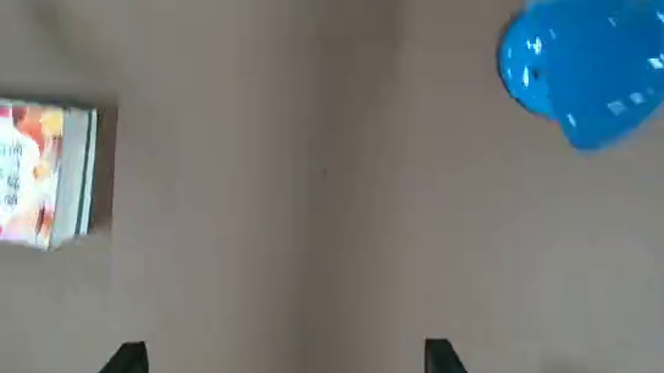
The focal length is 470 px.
<question>How far do I shift left or right to line up with the blue lamp?</question>
<answer>right 16.5 cm</answer>
<question>I want to point straight at the blue lamp. In my camera view, up or down?</question>
<answer>up</answer>
<question>Estimate depth: the blue lamp.</question>
<answer>about 26.6 cm</answer>
